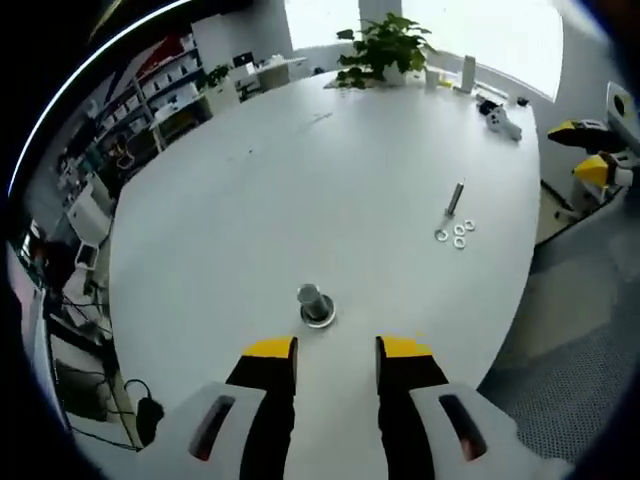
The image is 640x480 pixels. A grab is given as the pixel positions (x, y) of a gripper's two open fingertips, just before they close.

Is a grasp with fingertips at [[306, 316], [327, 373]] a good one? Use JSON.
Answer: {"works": false, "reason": "finger_hits_object"}

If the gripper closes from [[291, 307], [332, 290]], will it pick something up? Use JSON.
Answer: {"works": true}

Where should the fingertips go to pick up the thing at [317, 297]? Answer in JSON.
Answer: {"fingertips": [[305, 278], [323, 334]]}

